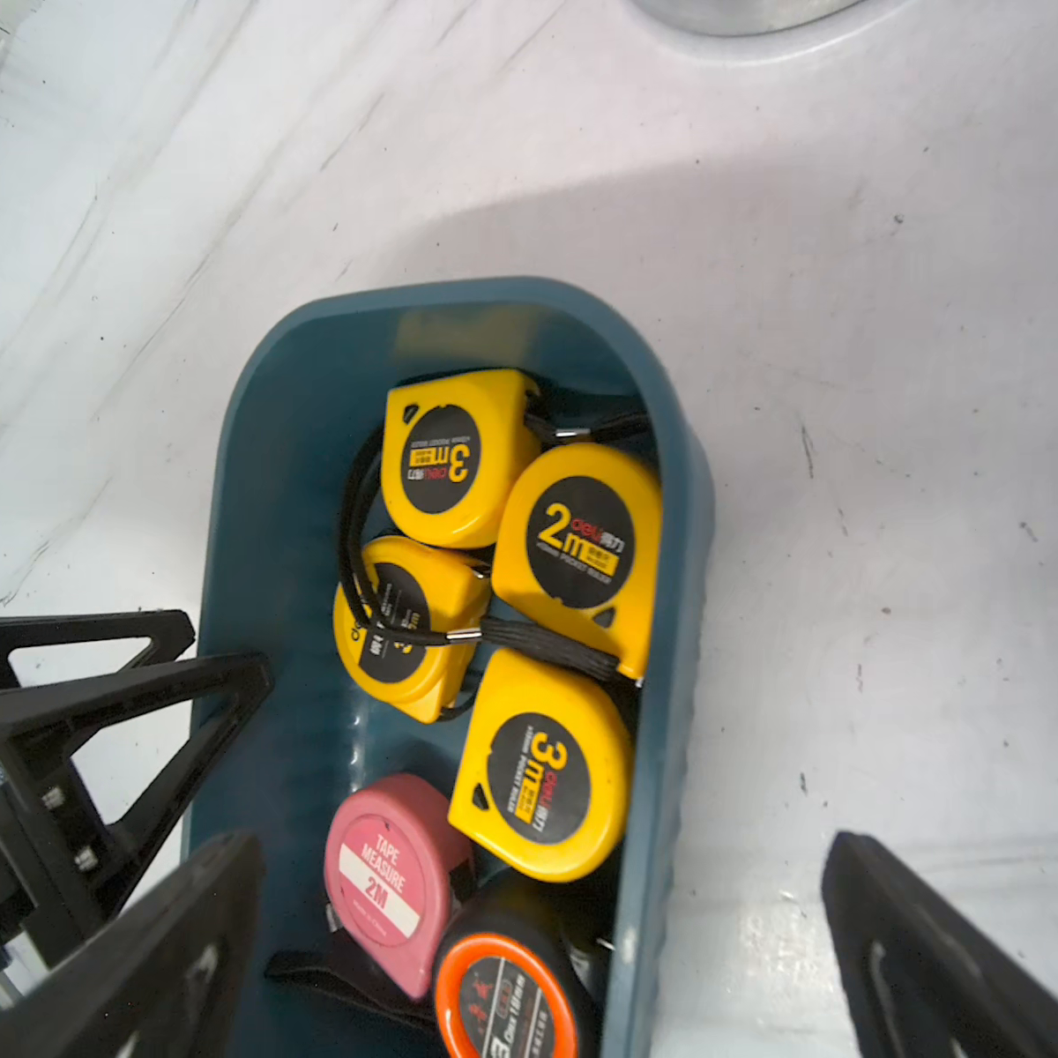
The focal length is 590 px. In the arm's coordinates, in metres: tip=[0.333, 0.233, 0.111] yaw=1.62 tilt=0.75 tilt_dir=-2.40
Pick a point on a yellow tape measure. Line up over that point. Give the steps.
Yellow tape measure: pixel (540, 802)
Spot straight below the gripper: (711, 738)
Gap right in the picture ≈ -0.040 m
Gap up in the picture ≈ -0.015 m
Picture right, in the arm's axes = (cos(yaw), sin(yaw)) = (cos(1.62), sin(1.62)) = (-0.049, 0.999)
Picture up, in the arm's axes = (-sin(yaw), cos(yaw)) = (-0.999, -0.049)
Move = gap right × picture right + gap up × picture up = -0.040 × (-0.049, 0.999) + (-0.015) × (-0.999, -0.049) = (0.017, -0.039) m
New position = tip + move = (0.333, 0.233) + (0.017, -0.039) = (0.350, 0.194) m
Distance to move = √(0.017² + (-0.039)²) = 0.043 m
Lined up before the move (within 0.02 m)? 0.043 ≥ 0.02, so no
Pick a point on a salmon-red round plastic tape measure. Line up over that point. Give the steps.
Salmon-red round plastic tape measure: pixel (398, 857)
Spot straight below the gripper: (711, 738)
Gap right in the picture ≈ -0.095 m
Gap up in the picture ≈ -0.041 m
Picture right, in the arm's axes = (cos(yaw), sin(yaw)) = (cos(1.62), sin(1.62)) = (-0.049, 0.999)
Picture up, in the arm's axes = (-sin(yaw), cos(yaw)) = (-0.999, -0.049)
Move = gap right × picture right + gap up × picture up = -0.095 × (-0.049, 0.999) + (-0.041) × (-0.999, -0.049) = (0.046, -0.093) m
New position = tip + move = (0.333, 0.233) + (0.046, -0.093) = (0.379, 0.140) m
Distance to move = √(0.046² + (-0.093)²) = 0.104 m
Lined up before the move (within 0.02 m)? 0.104 ≥ 0.02, so no
